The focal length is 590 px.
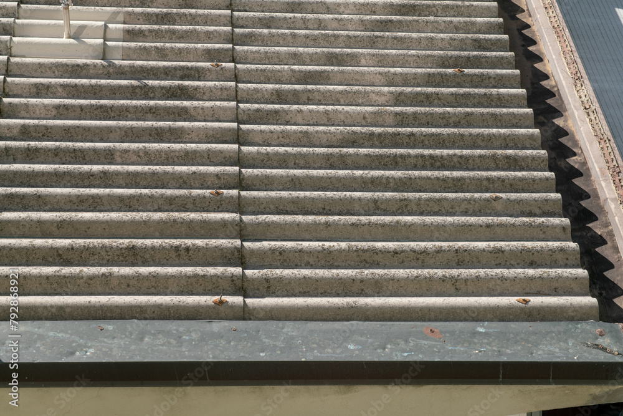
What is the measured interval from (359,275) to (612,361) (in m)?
2.63

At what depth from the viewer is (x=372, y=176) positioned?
7.00 m

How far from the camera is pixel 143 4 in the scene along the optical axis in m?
8.06

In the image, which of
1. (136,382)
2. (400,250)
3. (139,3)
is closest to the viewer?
(136,382)

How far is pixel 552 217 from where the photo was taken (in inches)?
274

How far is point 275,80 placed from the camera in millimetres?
7746

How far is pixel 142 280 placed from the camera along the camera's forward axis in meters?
6.12

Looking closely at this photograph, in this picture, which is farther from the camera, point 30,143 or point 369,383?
point 30,143

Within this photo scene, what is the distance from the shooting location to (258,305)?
6.11 meters

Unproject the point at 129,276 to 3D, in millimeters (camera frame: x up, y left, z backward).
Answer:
(-713, 1895, -6109)

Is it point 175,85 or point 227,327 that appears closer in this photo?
point 227,327

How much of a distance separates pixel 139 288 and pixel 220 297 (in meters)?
0.85

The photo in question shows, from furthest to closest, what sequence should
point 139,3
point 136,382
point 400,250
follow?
point 139,3 → point 400,250 → point 136,382

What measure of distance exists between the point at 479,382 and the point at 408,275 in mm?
1313

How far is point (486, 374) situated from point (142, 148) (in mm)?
4504

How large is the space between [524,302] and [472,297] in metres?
0.54

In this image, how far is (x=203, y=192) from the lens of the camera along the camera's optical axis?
6.67 meters

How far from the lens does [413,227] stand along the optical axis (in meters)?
6.75

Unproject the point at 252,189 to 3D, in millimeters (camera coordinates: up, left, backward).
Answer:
(212, 690, -6883)

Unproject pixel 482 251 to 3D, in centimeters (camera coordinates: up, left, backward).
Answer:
(-49, -193, -663)

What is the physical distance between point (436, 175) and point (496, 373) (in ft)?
8.00

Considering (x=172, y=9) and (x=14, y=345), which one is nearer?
(x=14, y=345)

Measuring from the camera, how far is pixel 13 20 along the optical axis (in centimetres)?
755
